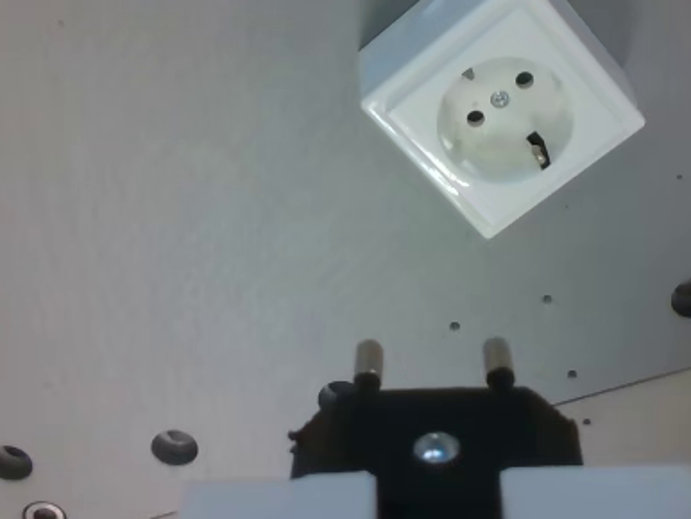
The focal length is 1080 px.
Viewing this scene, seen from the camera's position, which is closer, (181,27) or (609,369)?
(181,27)

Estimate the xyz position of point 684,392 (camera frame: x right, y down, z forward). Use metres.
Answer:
(0.130, 0.051, 0.414)

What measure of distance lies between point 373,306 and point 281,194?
0.055 meters

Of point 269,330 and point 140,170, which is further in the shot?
point 269,330

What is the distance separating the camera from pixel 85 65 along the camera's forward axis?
35.3 cm

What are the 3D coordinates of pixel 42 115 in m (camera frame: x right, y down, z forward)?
(-0.099, -0.047, 0.362)

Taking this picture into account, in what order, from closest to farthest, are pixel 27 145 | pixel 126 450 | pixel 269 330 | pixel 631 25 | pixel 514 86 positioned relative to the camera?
pixel 514 86 → pixel 631 25 → pixel 27 145 → pixel 269 330 → pixel 126 450

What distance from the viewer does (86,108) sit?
36.1cm

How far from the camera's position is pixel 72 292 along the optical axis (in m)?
0.395

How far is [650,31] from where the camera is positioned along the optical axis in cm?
34.4

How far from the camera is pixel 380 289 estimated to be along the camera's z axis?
15.41 inches

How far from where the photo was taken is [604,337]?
40.2 centimetres

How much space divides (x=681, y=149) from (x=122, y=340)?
210 mm

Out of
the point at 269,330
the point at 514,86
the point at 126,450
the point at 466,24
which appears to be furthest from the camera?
the point at 126,450

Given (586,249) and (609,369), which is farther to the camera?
(609,369)

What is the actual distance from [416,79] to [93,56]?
0.113 m

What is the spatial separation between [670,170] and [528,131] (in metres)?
0.071

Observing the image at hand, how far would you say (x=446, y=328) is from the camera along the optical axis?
0.399 metres

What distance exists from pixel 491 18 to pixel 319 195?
104mm

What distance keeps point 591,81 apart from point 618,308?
12.0cm

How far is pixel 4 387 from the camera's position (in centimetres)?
41.6

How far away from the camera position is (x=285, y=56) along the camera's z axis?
350mm

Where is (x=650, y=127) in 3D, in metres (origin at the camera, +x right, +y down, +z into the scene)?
(0.103, -0.044, 0.361)
